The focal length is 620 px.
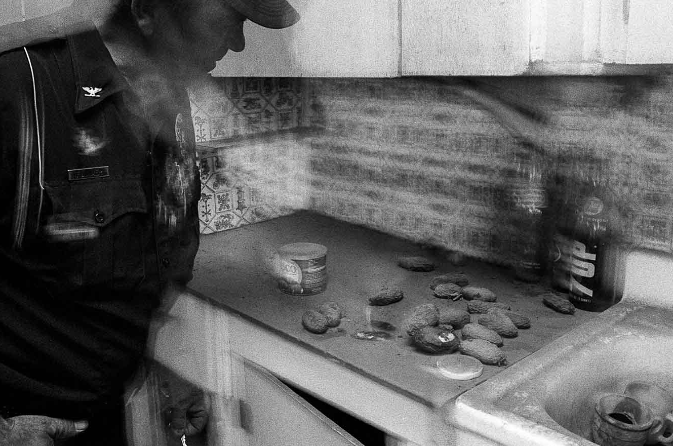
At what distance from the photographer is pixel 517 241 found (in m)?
1.29

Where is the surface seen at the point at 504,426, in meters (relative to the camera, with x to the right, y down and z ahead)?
(0.20, 0.25, 0.78)

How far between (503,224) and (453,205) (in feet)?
0.44

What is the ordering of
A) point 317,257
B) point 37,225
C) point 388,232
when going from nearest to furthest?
point 37,225 → point 317,257 → point 388,232

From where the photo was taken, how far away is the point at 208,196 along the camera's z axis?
1529mm

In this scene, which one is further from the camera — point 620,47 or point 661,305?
point 661,305

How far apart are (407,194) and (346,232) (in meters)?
0.20

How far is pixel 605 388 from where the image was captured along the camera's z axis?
0.99 metres

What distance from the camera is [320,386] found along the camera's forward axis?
1029 mm

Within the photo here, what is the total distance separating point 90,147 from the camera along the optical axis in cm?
79

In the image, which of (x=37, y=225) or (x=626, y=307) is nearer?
(x=37, y=225)

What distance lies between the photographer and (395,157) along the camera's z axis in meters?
1.51

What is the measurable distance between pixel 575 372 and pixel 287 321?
0.47 meters

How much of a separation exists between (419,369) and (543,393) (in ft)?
0.57

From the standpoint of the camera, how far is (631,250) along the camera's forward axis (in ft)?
3.65

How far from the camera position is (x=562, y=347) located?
975mm

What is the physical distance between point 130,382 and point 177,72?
0.48 metres

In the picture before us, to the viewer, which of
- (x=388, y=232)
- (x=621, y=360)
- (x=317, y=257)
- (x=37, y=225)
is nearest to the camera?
(x=37, y=225)

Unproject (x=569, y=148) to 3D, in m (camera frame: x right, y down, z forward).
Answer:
(0.44, -0.14, 1.17)

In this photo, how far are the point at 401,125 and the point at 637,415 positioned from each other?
2.64 ft

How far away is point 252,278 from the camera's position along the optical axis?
1.31 metres

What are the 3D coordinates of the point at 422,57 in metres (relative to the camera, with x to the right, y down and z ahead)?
(0.14, -0.27, 1.02)
